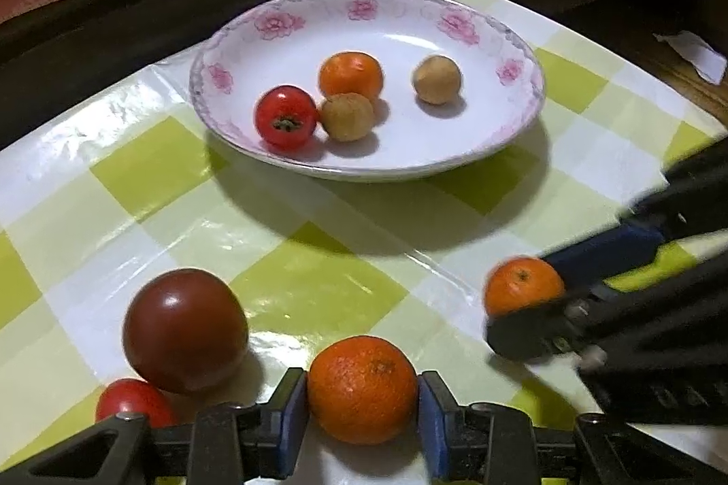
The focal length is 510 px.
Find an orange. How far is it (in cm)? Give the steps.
Position in the image: (362, 388)
Edge pixels: (362, 335), (362, 445)
Apparent size = 445 - 335 = 110 px
True size ≈ 3.2 cm
Distance = focal length × true size / apparent size = 510 × 3.2 / 110 = 14.8 cm
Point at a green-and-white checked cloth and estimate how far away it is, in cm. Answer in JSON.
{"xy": [18, 226], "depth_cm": 21.0}
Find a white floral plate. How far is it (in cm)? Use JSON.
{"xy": [494, 37], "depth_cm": 27.0}
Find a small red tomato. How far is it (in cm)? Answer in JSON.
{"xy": [133, 400], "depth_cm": 14.2}
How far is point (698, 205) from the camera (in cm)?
13.3
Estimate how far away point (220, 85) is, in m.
0.25
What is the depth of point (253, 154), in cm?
19.8
